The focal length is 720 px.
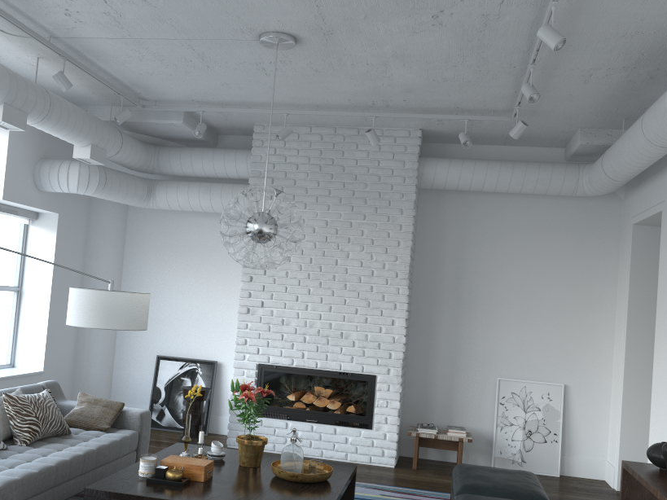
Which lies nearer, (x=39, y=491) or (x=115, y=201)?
(x=39, y=491)

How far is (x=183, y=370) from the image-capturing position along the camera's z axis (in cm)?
768

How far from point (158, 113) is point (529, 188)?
3618 millimetres

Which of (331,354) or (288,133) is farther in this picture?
(331,354)

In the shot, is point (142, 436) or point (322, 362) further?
point (322, 362)

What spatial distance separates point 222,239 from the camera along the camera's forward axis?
471 centimetres

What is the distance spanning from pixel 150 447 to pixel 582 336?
14.1 feet

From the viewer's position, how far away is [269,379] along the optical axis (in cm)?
701

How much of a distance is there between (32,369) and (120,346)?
1.05 metres

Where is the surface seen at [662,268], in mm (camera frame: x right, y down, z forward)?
(2561, 144, 5704)

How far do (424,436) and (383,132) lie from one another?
9.60 ft

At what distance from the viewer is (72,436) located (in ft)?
16.6

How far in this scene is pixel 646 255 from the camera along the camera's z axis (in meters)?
6.74

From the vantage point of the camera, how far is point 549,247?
286 inches

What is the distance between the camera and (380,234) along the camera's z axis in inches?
273

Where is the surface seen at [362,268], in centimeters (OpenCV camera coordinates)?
(27, 18, 695)

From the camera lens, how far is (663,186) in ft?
19.2

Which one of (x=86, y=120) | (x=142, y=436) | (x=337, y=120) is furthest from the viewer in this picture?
(x=337, y=120)

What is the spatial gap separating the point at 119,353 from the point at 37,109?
3292 mm

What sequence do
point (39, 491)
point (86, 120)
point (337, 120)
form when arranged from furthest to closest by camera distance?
1. point (337, 120)
2. point (86, 120)
3. point (39, 491)

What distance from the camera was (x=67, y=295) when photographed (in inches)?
292

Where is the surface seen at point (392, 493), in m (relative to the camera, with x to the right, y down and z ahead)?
(0.47, 1.95, 5.76)

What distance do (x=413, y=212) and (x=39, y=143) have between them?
142 inches
